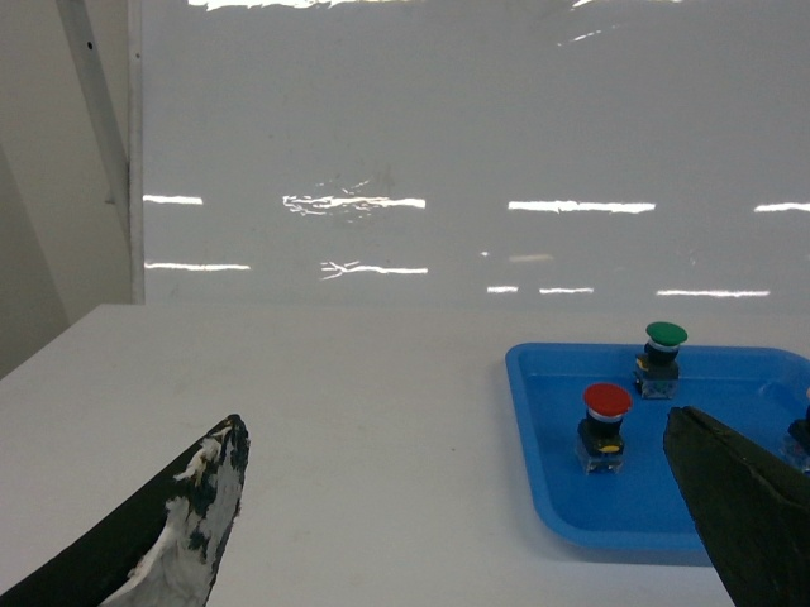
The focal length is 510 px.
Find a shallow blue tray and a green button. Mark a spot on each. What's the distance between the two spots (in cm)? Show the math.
Shallow blue tray: pixel (752, 388), depth ~ 54.7 cm
Green button: pixel (665, 334), depth ~ 50.0 cm
Gap across the image ~ 13.2 cm
Depth gap = 54.7 - 50.0 = 4.7 cm
Straight-line distance = sqrt(gap across the image**2 + depth gap**2) = sqrt(13.2**2 + 4.7**2) = 14.0 cm
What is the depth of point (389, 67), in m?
0.69
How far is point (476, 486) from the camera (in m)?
0.43
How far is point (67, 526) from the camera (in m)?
0.40
